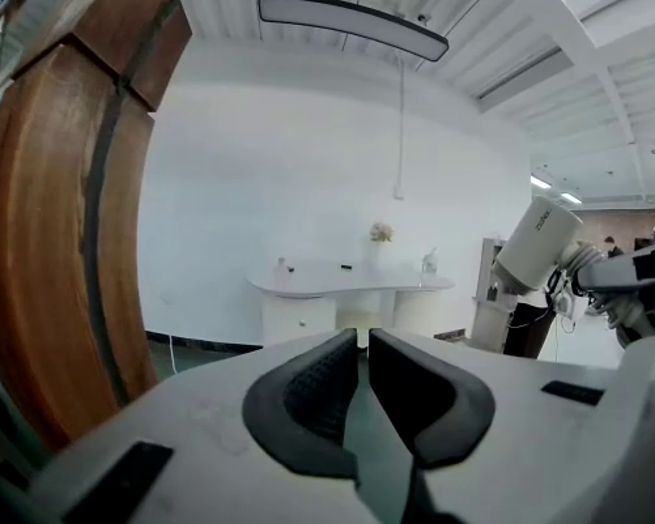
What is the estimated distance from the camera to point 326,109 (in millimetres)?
1223

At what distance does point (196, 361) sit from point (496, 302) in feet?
8.21

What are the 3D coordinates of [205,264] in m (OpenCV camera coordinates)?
(-0.860, 0.036, 1.328)

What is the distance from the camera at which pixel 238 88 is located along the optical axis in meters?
1.12

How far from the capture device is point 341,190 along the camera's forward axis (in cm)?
134.2

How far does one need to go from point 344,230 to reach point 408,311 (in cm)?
69.6

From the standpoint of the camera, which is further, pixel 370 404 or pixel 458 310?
pixel 458 310

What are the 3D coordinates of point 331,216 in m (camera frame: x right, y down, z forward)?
(0.024, -0.321, 1.364)

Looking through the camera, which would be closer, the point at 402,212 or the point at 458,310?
the point at 402,212

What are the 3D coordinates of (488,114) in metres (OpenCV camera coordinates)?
(1.730, -1.589, 1.353)

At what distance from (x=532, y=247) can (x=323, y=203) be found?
50.39 inches

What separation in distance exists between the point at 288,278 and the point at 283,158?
2.836 ft

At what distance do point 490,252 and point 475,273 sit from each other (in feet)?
0.84

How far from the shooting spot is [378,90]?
1226mm

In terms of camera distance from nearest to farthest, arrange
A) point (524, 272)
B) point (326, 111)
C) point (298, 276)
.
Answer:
1. point (524, 272)
2. point (298, 276)
3. point (326, 111)

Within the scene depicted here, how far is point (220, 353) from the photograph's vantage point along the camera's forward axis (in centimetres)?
141.4

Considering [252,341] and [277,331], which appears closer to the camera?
[277,331]

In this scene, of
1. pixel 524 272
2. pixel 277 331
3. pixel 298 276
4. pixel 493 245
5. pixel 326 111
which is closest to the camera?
pixel 524 272

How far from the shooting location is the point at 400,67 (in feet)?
3.92

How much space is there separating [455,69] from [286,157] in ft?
5.81

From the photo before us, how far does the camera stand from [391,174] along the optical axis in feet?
4.46

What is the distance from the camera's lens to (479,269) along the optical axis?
1605 millimetres

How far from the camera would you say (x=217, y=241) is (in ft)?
4.30
